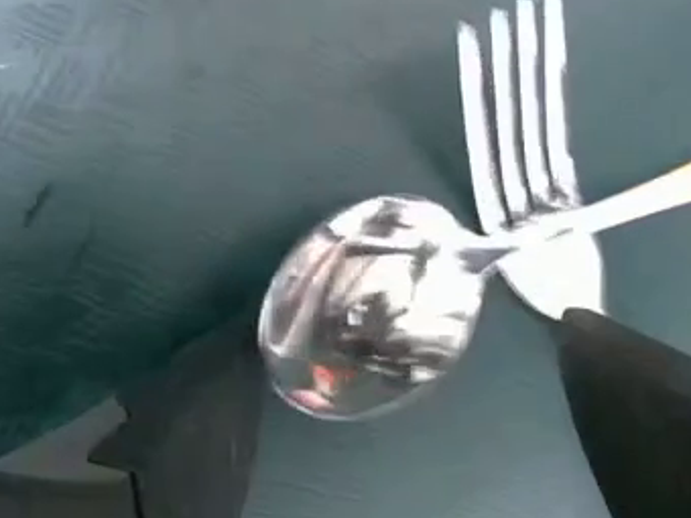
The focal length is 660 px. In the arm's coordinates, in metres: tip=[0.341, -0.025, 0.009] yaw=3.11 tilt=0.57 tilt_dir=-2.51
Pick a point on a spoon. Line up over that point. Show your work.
Spoon: pixel (374, 293)
Where the gripper would land: (404, 338)
Gap right in the image ≈ -0.005 m
Gap up in the image ≈ 0.008 m
Image right, in the arm's axes = (cos(yaw), sin(yaw)) = (cos(3.11), sin(3.11)) = (-1.000, 0.032)
Image up, in the arm's axes = (-sin(yaw), cos(yaw)) = (-0.032, -1.000)
Move = gap right × image right + gap up × image up = -0.005 × (-1.000, 0.032) + 0.008 × (-0.032, -1.000) = (0.005, -0.008) m
New position = tip + move = (0.341, -0.025) + (0.005, -0.008) = (0.346, -0.033) m
Length of the move = √(0.005² + (-0.008)²) = 0.009 m
Lined up to begin with (within 0.02 m)? 0.009 < 0.02, so yes
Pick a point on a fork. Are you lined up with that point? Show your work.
Fork: pixel (519, 157)
Where the gripper would land: (404, 338)
Gap right in the image ≈ 0.033 m
Gap up in the image ≈ 0.032 m
Image right, in the arm's axes = (cos(yaw), sin(yaw)) = (cos(3.11), sin(3.11)) = (-1.000, 0.032)
Image up, in the arm's axes = (-sin(yaw), cos(yaw)) = (-0.032, -1.000)
Move = gap right × image right + gap up × image up = 0.033 × (-1.000, 0.032) + 0.032 × (-0.032, -1.000) = (-0.034, -0.031) m
New position = tip + move = (0.341, -0.025) + (-0.034, -0.031) = (0.307, -0.056) m
Length of the move = √((-0.034)² + (-0.031)²) = 0.046 m
Lined up (within 0.02 m)? 0.046 ≥ 0.02, so no
